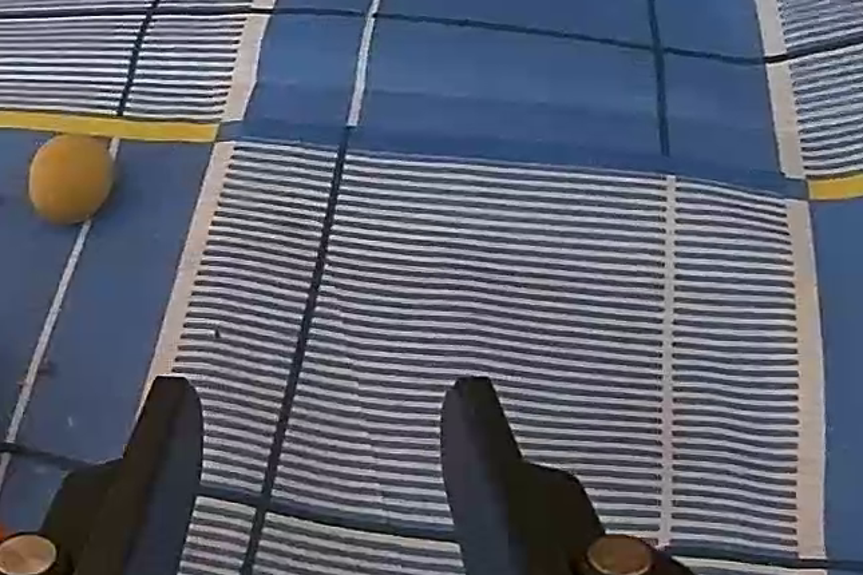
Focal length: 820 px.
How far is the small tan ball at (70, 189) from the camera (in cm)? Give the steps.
Real size ≈ 2.7 cm
Edges: (70, 134), (70, 223)
Size in the image = 223 - 134 = 89 px
Depth = focal length × real size / size in the image = 820 × 2.7 / 89 = 24.9 cm
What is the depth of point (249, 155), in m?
0.248
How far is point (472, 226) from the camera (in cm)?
22.4
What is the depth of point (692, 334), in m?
0.195
